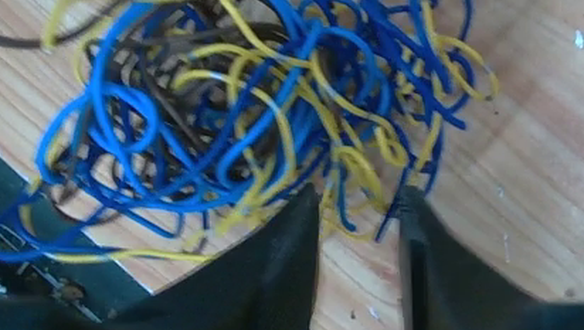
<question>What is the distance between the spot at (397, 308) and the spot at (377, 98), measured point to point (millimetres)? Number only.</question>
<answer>67</answer>
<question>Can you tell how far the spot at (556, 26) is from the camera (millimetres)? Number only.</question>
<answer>154</answer>
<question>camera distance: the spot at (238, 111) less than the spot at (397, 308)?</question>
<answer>Yes.</answer>
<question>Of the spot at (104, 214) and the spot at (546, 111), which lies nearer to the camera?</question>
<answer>spot at (546, 111)</answer>
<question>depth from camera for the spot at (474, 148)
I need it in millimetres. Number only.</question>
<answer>168</answer>
